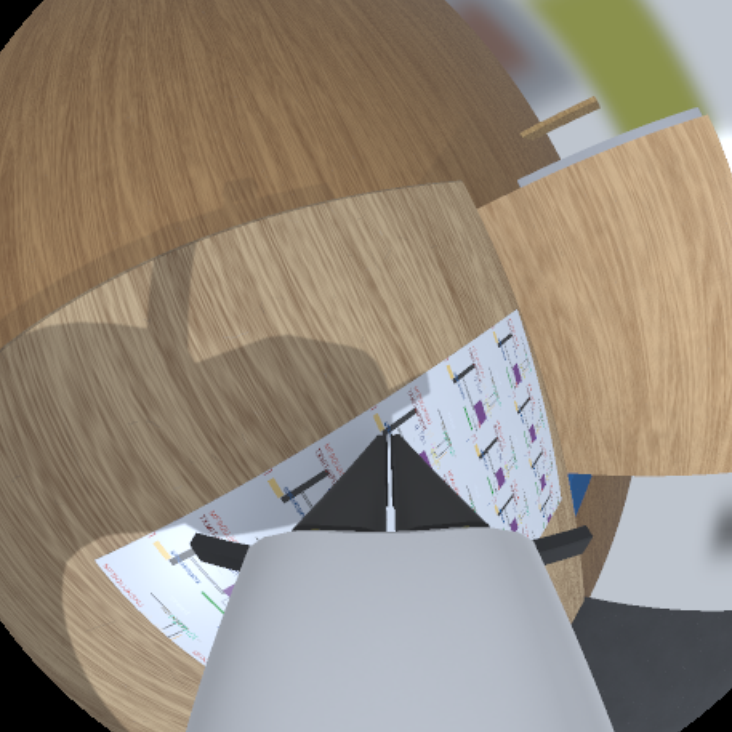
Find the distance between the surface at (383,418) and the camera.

Approximately 0.141 metres.

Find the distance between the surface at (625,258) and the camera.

Approximately 0.350 metres.

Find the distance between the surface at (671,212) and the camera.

Approximately 0.245 metres.

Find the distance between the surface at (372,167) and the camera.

Approximately 0.984 metres.

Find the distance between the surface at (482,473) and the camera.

Approximately 0.179 metres.

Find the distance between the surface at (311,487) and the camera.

Approximately 0.119 metres.

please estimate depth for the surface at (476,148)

Approximately 1.446 metres.

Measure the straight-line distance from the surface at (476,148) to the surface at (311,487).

Approximately 2.050 metres.

